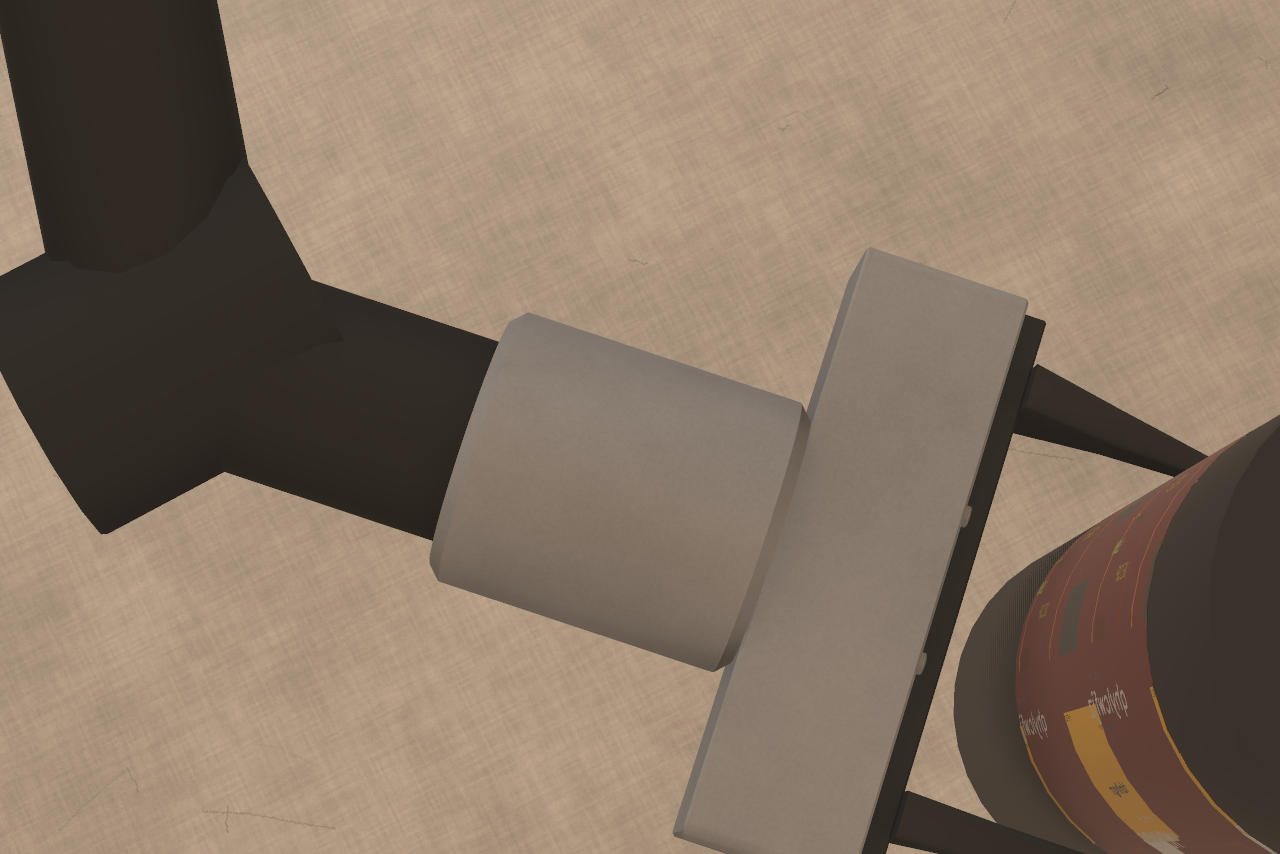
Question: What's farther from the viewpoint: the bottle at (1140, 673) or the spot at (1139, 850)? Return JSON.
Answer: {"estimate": "spot at (1139, 850)"}

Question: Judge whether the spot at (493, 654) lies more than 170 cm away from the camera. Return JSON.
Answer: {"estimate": false}

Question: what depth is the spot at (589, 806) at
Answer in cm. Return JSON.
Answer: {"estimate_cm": 84.5}

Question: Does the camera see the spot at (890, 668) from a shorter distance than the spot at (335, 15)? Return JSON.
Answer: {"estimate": true}

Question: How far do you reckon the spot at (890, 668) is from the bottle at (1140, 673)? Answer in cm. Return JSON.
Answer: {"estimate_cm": 9.7}

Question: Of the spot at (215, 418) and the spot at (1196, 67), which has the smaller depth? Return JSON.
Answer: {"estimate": "spot at (215, 418)"}

